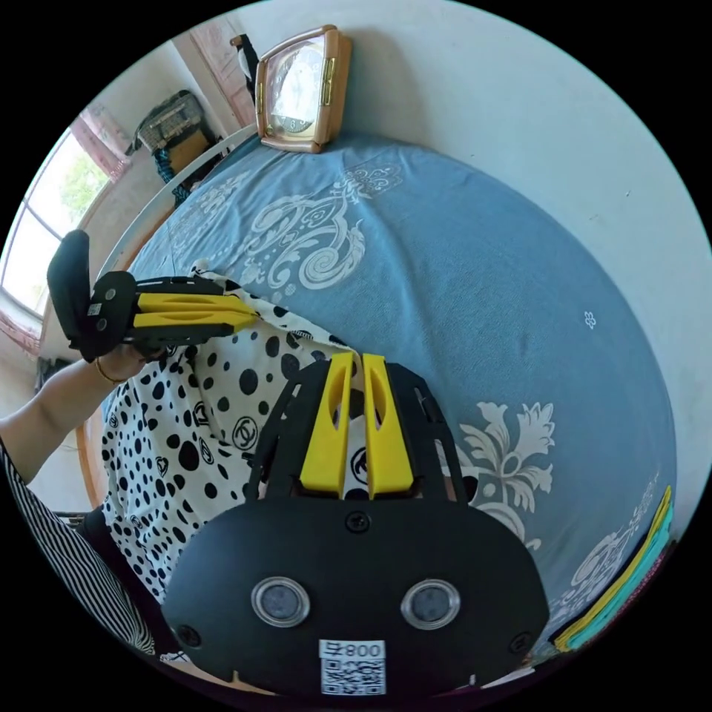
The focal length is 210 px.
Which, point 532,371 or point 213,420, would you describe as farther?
point 213,420

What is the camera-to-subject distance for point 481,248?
21.3cm

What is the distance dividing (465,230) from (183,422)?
18.41 inches

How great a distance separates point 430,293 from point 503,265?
109mm

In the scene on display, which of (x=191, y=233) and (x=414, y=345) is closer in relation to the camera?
(x=414, y=345)

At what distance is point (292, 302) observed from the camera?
0.242 meters

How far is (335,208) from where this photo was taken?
0.273m

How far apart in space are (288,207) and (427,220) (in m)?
0.241

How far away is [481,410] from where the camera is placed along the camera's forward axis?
0.177 m

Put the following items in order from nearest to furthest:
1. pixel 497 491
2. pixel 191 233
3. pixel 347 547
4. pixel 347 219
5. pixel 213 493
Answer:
pixel 347 547, pixel 497 491, pixel 213 493, pixel 347 219, pixel 191 233

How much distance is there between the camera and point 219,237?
1.043 ft

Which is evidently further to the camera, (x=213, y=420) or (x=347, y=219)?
(x=347, y=219)

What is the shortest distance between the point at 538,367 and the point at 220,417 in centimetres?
37.2

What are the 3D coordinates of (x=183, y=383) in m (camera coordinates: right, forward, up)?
(-0.248, 0.231, -0.031)

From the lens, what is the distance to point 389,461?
6.5cm

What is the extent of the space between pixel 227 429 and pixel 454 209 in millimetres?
423

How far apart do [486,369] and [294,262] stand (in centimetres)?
26.9

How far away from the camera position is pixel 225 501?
7.59 inches

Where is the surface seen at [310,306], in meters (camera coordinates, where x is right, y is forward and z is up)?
(-0.057, 0.236, 0.064)

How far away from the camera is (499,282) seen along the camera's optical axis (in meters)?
0.200

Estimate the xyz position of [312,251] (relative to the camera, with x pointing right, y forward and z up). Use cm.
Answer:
(-6.3, 25.7, 14.9)

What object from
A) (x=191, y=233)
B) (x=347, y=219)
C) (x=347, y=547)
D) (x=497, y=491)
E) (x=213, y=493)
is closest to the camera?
(x=347, y=547)

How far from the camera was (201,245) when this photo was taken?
0.326m
